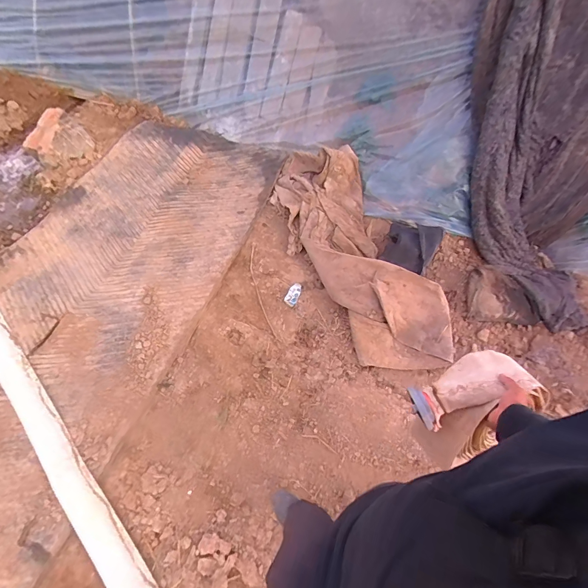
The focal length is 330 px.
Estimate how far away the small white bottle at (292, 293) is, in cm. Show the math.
Opposite edges: (299, 283), (287, 305)
Physical span ≈ 14.3 cm
Apparent span = sqrt((299 - 287)^2 + (305 - 283)^2) = 25 px
Distance = focal length * physical span / apparent span = 330 * 14.3 / 25 = 188.8 cm
